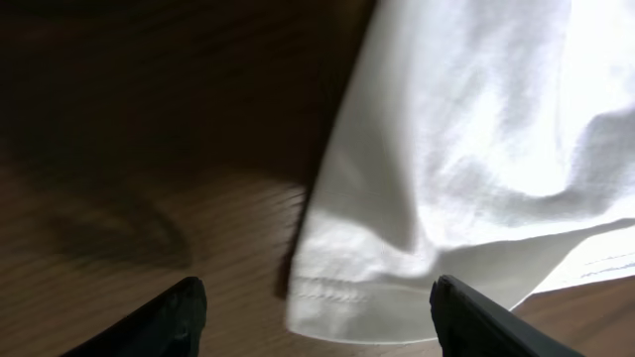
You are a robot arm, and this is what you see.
(1) How far is the surface at (116,50) from where the picture was taken?
Solution: 7.7 centimeters.
(2) From the viewpoint of this shot, is the surface at (393,276) under 25 centimeters away?
Solution: Yes.
(3) Distance from the surface at (103,274) to the surface at (393,276)?
Solution: 9.9 centimeters.
